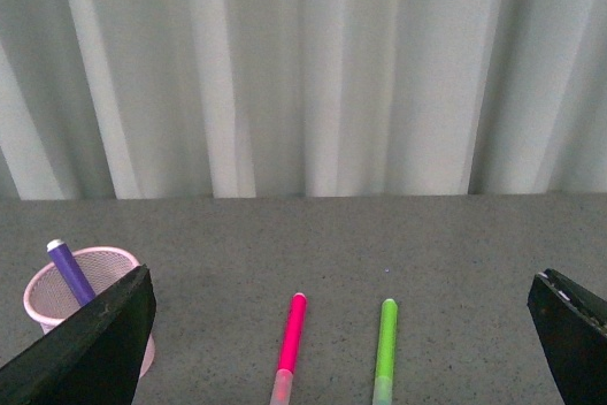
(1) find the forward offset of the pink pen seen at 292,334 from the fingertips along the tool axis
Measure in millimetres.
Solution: 227 mm
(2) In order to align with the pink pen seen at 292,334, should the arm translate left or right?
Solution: left
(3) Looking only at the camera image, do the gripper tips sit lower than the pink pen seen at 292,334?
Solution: no
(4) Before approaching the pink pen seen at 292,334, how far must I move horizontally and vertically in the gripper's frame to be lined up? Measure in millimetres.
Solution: left: 13 mm, then down: 276 mm
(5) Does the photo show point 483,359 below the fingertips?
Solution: yes
